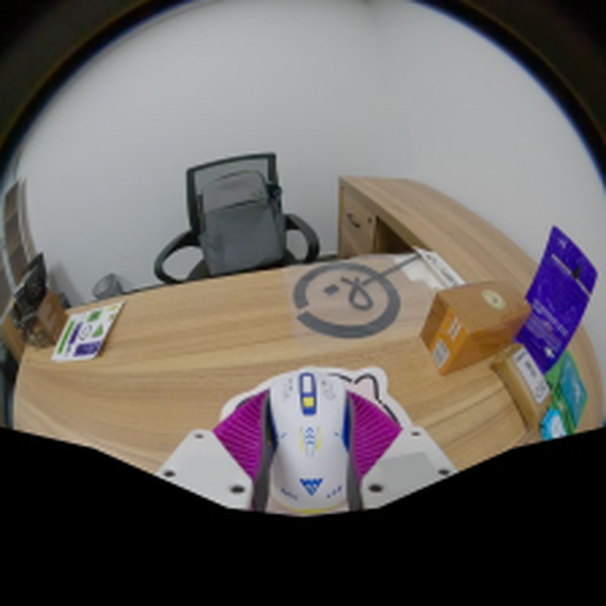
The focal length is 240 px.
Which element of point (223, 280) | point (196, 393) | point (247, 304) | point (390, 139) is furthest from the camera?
point (390, 139)

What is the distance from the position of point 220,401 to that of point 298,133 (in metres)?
1.396

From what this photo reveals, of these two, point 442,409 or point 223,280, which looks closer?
point 442,409

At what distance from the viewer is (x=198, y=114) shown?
91.5 cm

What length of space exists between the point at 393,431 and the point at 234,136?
146.3 centimetres

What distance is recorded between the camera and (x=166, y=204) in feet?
4.026

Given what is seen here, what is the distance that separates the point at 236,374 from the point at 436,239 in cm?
52.1

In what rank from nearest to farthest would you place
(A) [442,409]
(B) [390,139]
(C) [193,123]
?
1. (A) [442,409]
2. (C) [193,123]
3. (B) [390,139]

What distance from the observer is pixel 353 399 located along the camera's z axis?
12.9cm

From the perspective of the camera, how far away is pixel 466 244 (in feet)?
1.577

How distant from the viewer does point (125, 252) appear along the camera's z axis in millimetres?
1343

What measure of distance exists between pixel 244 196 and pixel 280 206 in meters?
0.157

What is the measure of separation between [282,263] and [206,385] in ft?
2.305

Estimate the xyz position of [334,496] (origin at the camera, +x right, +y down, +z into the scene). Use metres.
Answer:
(0.017, 0.109, 0.098)

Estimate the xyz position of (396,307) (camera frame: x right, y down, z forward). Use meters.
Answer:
(0.134, 0.007, 0.324)

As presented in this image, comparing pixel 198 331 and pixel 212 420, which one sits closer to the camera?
pixel 212 420

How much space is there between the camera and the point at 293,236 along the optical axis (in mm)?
1520

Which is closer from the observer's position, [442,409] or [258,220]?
[442,409]

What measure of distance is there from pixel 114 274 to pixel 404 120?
2.309m

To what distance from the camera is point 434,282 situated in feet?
1.189

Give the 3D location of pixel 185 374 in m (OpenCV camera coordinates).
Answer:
(-0.143, 0.088, 0.252)

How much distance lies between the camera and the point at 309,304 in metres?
0.338

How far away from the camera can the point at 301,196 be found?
1.368 m
